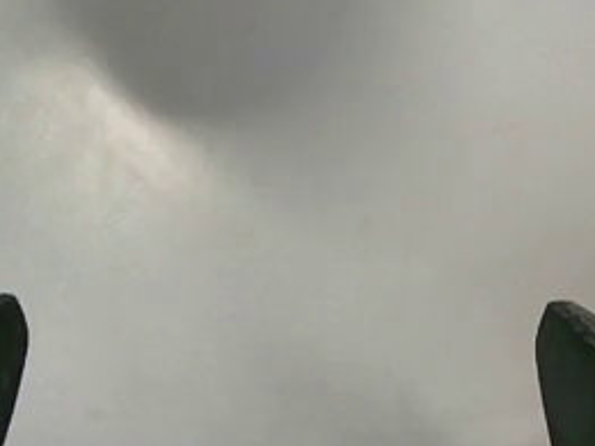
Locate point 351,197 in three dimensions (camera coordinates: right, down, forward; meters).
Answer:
(0.024, -0.011, 0.394)

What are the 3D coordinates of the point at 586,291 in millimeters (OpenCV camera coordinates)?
(131, 31, 405)

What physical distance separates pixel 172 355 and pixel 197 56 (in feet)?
0.423

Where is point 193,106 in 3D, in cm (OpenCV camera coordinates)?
(-4.5, -5.0, 38.8)

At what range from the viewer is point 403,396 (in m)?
0.393

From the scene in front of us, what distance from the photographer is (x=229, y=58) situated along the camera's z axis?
1.282ft

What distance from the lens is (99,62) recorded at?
1.259ft

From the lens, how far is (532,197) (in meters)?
0.404

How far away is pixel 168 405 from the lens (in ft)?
1.248

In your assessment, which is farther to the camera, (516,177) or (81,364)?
(516,177)

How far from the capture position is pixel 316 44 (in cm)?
39.6

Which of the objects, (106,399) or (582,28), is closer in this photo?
(106,399)

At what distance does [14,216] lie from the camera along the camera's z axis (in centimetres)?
37.6

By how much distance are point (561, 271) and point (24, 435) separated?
9.58 inches

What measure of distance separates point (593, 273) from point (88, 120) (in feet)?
0.769

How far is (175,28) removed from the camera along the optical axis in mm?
388

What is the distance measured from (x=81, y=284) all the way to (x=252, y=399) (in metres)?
0.087

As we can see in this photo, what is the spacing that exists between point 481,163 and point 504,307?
6.5 cm

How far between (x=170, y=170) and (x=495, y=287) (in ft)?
0.499

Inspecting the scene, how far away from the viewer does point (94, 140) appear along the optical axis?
1.253 ft
